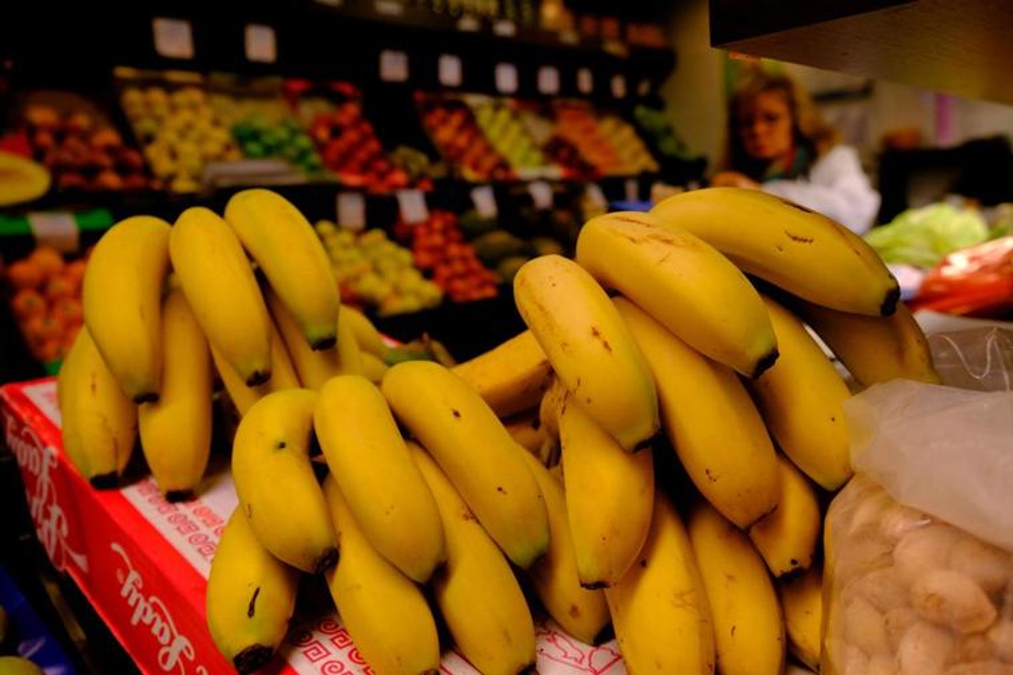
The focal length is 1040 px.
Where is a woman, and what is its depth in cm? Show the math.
Position in the image: (794, 153)
Opposite edges: (731, 99), (872, 221)
Size in pixels = √((872 - 731)² + (221 - 99)²) = 186 px
Real size ≈ 56.0 cm
Distance from the camera = focal length · real size / size in pixels = 1040 · 56.0 / 186 = 313.1 cm
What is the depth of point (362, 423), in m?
1.065
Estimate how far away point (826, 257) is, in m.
1.035
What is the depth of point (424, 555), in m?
1.026
